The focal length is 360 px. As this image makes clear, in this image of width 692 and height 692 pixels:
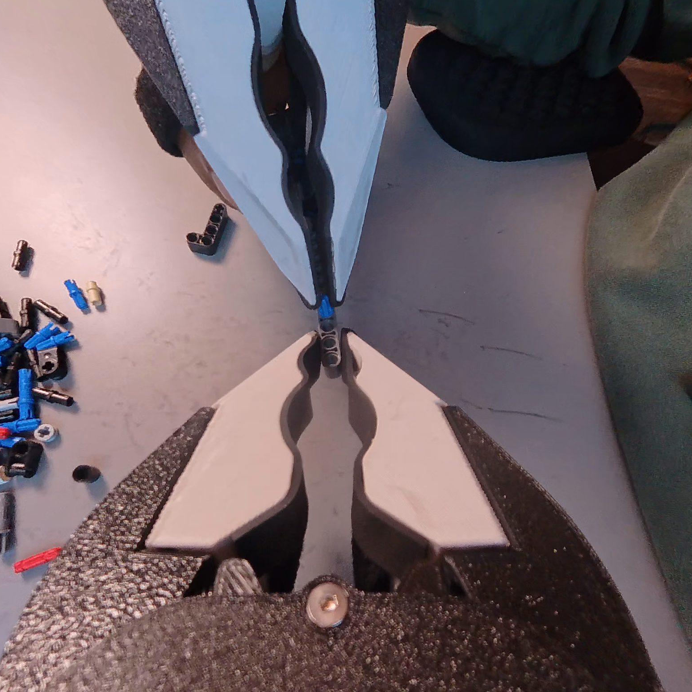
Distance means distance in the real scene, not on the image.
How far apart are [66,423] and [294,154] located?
154 millimetres

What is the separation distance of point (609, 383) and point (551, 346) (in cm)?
3.5

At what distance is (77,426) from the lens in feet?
0.519

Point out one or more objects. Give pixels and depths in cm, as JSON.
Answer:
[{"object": "table", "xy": [442, 273], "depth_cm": 22.9}]

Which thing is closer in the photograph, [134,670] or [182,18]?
[134,670]

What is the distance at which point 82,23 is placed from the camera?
0.267m

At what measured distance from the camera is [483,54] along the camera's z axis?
0.980 feet

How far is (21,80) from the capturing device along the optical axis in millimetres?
237

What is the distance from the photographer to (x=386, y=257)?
0.227 meters

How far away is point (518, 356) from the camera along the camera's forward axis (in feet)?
0.697

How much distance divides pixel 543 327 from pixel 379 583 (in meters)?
0.173

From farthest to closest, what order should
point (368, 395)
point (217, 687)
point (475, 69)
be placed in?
1. point (475, 69)
2. point (368, 395)
3. point (217, 687)

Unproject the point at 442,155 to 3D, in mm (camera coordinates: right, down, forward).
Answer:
(69, -133, 272)

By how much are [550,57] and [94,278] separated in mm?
359

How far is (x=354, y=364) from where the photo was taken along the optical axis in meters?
0.125

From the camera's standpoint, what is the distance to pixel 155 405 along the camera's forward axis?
0.551 feet

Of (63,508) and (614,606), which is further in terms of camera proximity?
(63,508)

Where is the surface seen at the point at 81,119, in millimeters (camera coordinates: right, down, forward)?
(-163, -137, 232)
